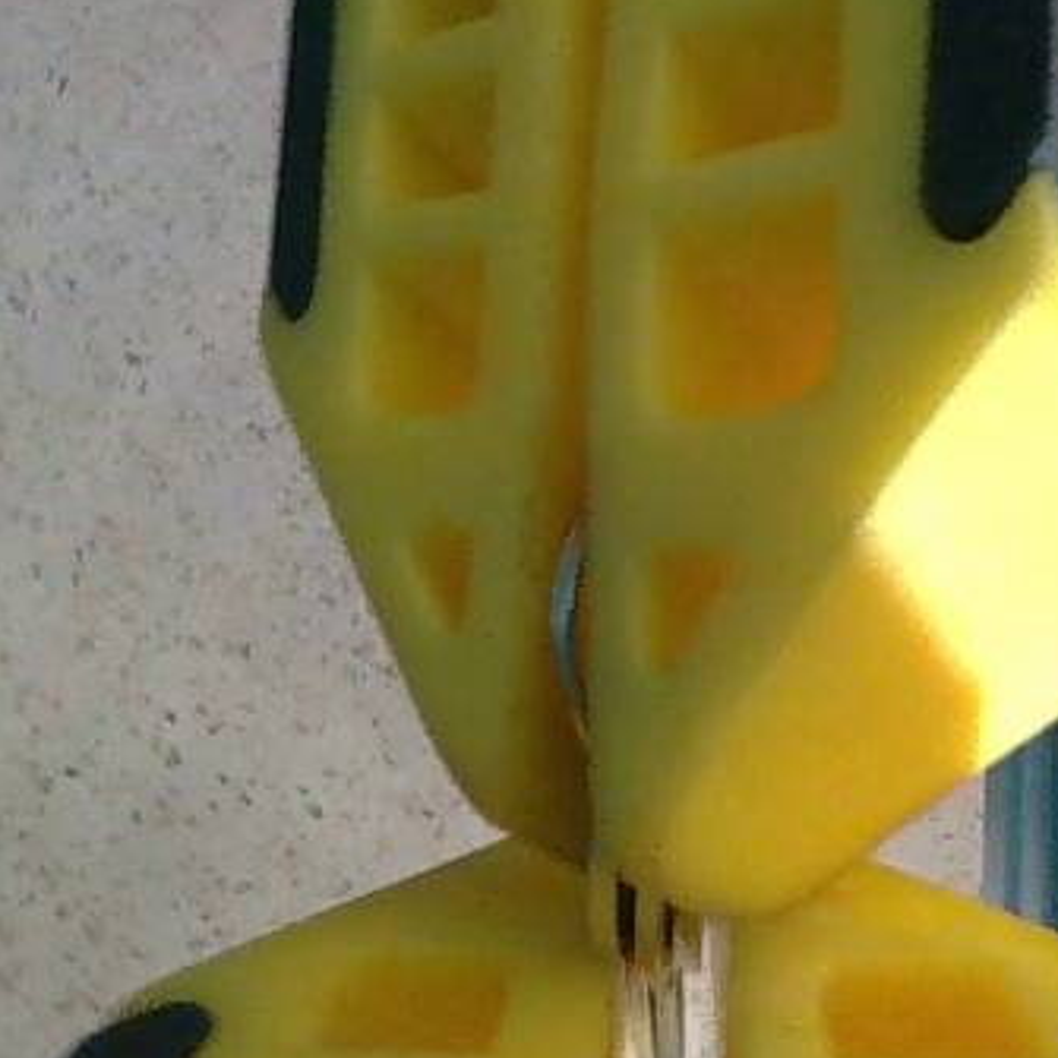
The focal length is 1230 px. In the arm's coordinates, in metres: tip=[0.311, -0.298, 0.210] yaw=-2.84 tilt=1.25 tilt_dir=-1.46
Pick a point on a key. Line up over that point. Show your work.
Key: at (652, 999)
Spot straight below the gripper: (667, 885)
Gap right in the picture ≈ -0.010 m
Gap up in the picture ≈ -0.015 m
Picture right, in the arm's axes = (cos(yaw), sin(yaw)) = (cos(-2.84), sin(-2.84)) = (-0.955, -0.297)
Picture up, in the arm's axes = (-sin(yaw), cos(yaw)) = (0.297, -0.955)
Move = gap right × picture right + gap up × picture up = -0.010 × (-0.955, -0.297) + (-0.015) × (0.297, -0.955) = (0.005, 0.017) m
Goal = tip + move = (0.311, -0.298) + (0.005, 0.017) = (0.316, -0.281) m
Distance to move = √(0.005² + 0.017²) = 0.018 m
Lined up before moving (within 0.02 m)? 0.018 < 0.02, so yes
